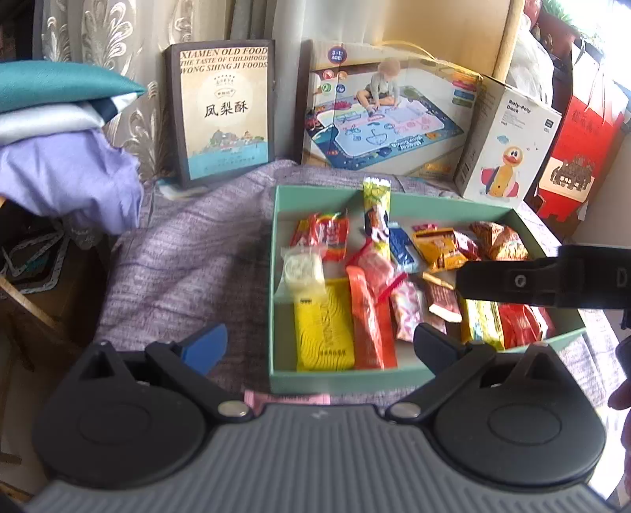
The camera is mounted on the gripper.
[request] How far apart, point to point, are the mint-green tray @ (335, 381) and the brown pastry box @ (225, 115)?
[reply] 39.7cm
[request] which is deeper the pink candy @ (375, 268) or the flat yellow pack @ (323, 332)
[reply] the pink candy
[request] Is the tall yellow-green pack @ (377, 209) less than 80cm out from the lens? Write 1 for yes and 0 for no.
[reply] 1
